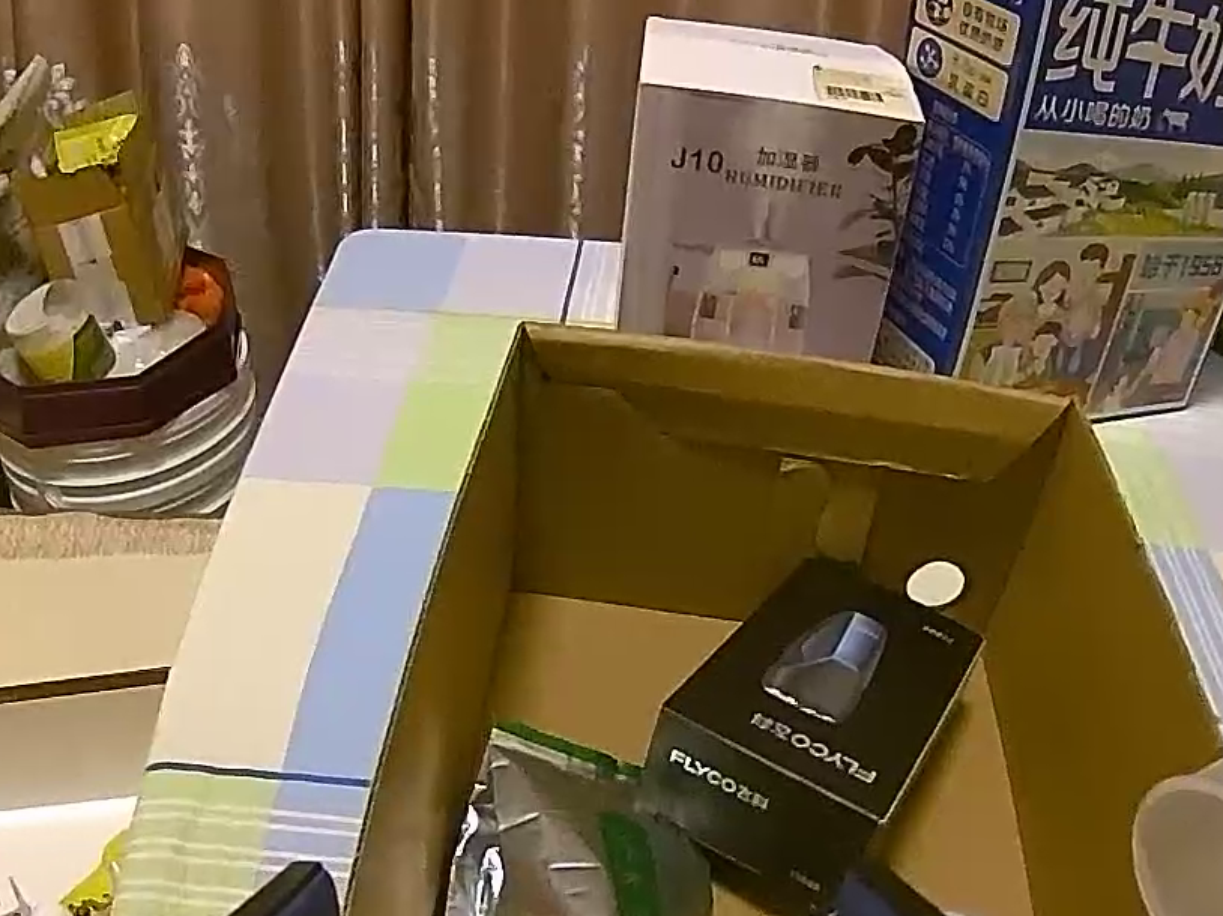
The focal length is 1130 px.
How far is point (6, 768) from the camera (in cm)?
64.6
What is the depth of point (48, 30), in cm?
131.6
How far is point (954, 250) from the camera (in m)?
0.52
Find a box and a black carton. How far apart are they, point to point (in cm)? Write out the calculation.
Box: pixel (770, 144), depth ≈ 48.0 cm
Black carton: pixel (794, 741), depth ≈ 34.8 cm
Gap in the image plane ≈ 25.5 cm
Depth gap = 48.0 − 34.8 = 13.2 cm
Total distance = √(gap in the image plane² + depth gap²) = √(25.5² + 13.2²) = 28.7 cm
